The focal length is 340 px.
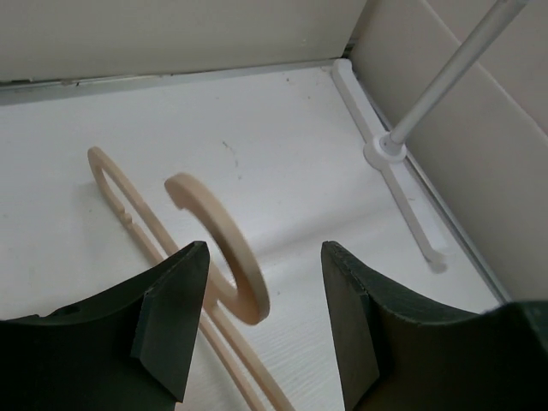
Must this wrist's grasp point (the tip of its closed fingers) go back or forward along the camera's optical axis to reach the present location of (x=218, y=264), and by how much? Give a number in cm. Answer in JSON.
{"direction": "forward", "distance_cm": 21.9}

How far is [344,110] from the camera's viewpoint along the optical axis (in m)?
0.542

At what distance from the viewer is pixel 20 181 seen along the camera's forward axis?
0.348m

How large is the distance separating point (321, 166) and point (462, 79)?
0.239 m

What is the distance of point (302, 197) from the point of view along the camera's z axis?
0.442 meters

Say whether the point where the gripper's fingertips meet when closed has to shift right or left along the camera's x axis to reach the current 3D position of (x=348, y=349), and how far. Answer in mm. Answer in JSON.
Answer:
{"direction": "right", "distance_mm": 27}

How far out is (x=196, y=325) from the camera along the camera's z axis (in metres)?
0.128

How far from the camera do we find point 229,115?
46.9 centimetres

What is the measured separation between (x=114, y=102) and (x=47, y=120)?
0.257ft

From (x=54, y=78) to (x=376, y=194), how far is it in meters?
0.455

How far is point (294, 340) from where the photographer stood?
13.98 inches

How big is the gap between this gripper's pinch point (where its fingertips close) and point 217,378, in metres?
0.228

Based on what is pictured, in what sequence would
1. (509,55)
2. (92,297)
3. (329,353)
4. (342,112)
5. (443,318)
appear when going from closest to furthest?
(443,318) → (92,297) → (329,353) → (509,55) → (342,112)

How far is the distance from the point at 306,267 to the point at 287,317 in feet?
0.207

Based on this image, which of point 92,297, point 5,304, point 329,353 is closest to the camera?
point 92,297

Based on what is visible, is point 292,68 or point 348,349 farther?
point 292,68

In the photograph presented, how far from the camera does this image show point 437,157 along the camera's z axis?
21.30 inches

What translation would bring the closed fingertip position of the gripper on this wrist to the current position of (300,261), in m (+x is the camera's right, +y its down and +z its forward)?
(0.034, 0.044, 0.249)

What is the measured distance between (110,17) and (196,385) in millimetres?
420

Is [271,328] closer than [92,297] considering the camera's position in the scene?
No

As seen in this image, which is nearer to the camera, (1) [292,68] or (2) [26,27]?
(2) [26,27]

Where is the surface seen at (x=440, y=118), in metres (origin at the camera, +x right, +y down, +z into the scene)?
(0.256, -0.143, 0.520)

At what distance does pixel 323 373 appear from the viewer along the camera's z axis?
1.141 feet

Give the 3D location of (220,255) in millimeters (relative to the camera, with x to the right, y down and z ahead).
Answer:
(-62, 50, 373)

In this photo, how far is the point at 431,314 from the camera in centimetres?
6.6

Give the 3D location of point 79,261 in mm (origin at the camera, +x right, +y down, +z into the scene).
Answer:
(-196, 51, 330)

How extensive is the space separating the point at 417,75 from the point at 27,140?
54.5 cm
